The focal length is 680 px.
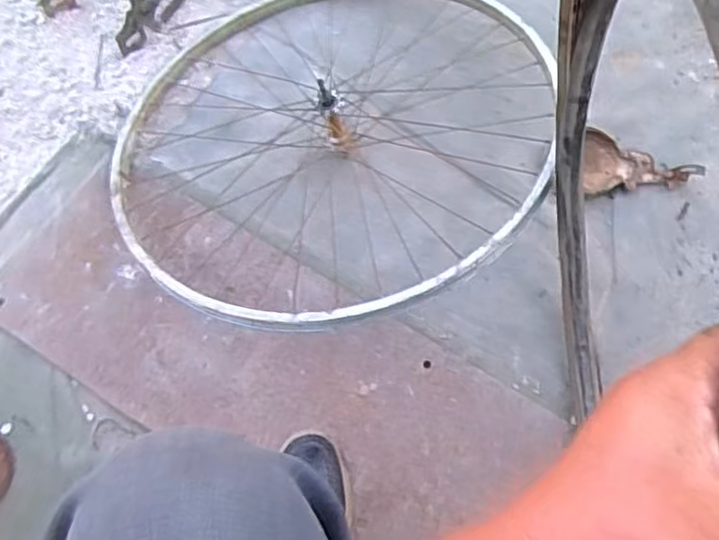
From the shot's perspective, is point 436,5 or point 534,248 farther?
point 436,5

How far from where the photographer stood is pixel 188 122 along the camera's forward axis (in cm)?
98.5

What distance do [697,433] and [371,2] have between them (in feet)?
2.994

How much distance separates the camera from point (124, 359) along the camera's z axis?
0.857 meters

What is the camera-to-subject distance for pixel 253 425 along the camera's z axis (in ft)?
2.704

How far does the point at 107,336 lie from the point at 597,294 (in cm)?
61.3

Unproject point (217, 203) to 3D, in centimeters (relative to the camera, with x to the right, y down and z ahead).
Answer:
(-18.3, -8.8, 90.3)

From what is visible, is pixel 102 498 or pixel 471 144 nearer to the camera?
pixel 102 498

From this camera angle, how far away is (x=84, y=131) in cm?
98.2

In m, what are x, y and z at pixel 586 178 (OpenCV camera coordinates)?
(0.313, -0.126, 0.909)

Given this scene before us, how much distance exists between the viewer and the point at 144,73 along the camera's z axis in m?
1.035

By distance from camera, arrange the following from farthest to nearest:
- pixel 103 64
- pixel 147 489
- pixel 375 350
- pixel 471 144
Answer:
pixel 103 64
pixel 471 144
pixel 375 350
pixel 147 489

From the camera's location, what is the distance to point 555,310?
2.814ft

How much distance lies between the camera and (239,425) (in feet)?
2.703

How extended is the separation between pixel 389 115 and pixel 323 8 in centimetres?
22.3

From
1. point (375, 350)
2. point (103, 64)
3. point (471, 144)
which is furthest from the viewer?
point (103, 64)

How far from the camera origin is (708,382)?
227mm

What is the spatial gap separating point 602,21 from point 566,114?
11.8 centimetres

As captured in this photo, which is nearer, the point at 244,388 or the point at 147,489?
the point at 147,489

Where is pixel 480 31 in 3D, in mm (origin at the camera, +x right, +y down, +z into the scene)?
(178, -351, 972)

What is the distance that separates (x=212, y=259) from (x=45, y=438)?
0.276 meters

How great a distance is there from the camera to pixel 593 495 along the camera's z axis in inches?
8.65

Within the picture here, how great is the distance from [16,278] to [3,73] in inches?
12.50
